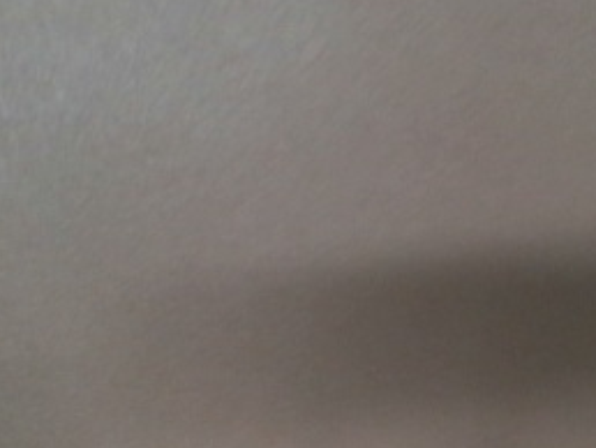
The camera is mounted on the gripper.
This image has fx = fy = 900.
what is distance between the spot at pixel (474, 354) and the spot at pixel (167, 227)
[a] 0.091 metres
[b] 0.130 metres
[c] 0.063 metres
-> c
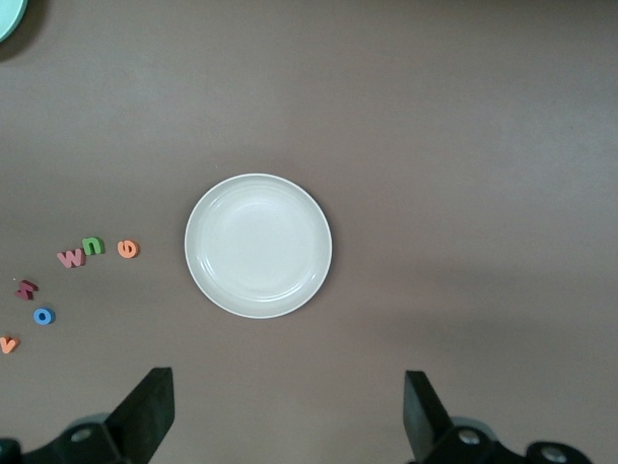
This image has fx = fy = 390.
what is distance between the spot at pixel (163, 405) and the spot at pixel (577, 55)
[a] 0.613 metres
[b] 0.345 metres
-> a
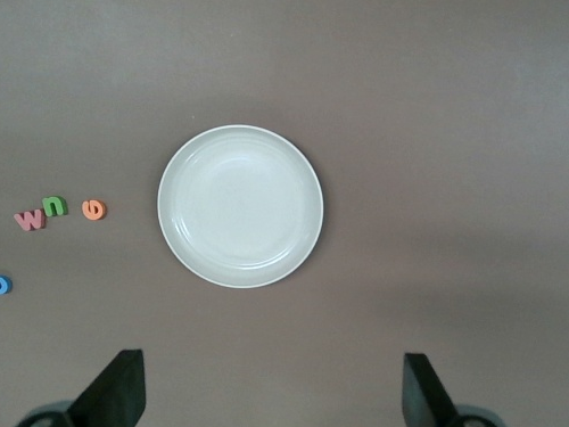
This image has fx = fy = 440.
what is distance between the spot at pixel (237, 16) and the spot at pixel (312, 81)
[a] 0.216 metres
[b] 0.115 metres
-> b
